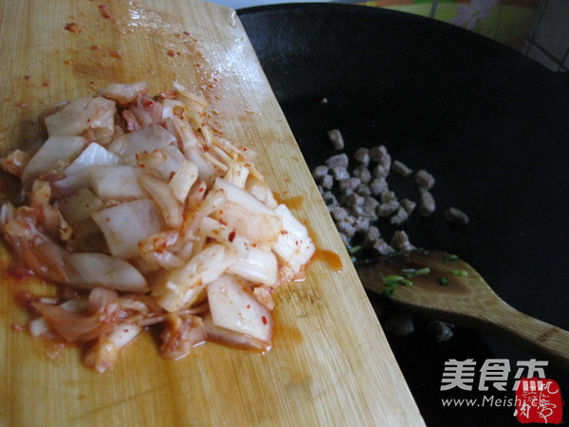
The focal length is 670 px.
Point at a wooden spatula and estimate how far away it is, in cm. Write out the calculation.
Pixel: (461, 300)
Endpoints: (358, 266), (567, 347)
Span in pixels = √((567 − 358)² + (347 − 266)²) = 224 px
Actual span ≈ 16.0 cm
Depth = focal length × actual span / span in pixels = 670 × 16.0 / 224 = 47.9 cm
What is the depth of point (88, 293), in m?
0.369
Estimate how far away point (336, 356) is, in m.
0.380
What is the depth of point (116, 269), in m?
0.365
